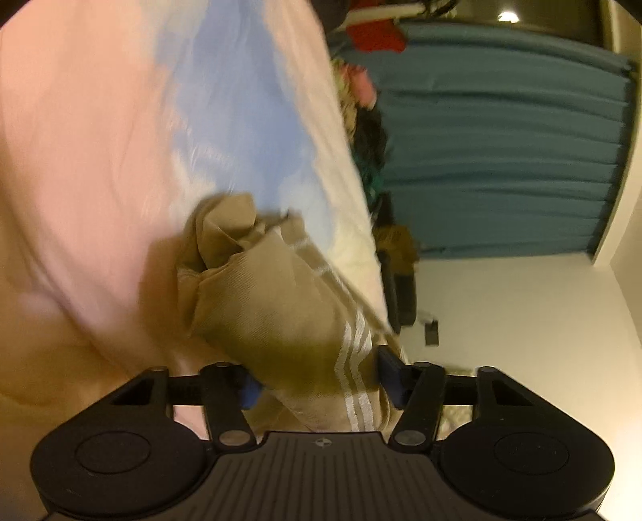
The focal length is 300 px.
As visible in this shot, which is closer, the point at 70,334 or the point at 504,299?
the point at 70,334

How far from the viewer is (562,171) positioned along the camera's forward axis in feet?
4.38

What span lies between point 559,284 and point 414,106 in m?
1.59

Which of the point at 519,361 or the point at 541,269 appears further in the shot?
the point at 541,269

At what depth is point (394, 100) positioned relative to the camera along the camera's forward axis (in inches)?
51.96

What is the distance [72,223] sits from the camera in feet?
0.28

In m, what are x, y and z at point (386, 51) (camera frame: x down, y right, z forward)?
(-1.087, 0.301, 1.103)

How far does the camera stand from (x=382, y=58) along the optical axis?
3.720 feet

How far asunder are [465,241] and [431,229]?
28.4 centimetres

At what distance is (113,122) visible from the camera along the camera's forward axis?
100 millimetres

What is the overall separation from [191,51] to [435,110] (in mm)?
1550

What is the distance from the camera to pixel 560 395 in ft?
4.04

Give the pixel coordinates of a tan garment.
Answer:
(281, 305)

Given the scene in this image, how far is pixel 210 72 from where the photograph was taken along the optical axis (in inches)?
6.46

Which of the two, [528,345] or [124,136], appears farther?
[528,345]

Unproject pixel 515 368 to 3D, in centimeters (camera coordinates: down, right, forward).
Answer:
(52.9, 113.8, 145.8)

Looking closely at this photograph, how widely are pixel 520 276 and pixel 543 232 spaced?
0.37m

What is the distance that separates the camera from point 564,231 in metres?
1.65
